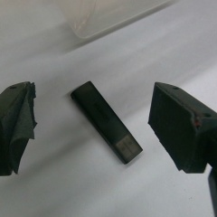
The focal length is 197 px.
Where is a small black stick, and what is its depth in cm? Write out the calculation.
Position in the image: (107, 121)
Opposite edges: (79, 87), (134, 157)
Size in pixels = sqrt((134 - 79)^2 + (157 - 87)^2) = 89 px
True size ≈ 6.0 cm
Distance = focal length * true size / size in pixels = 197 * 6.0 / 89 = 13.3 cm
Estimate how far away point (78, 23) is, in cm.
16.5
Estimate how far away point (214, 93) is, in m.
0.160
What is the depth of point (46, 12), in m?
0.164
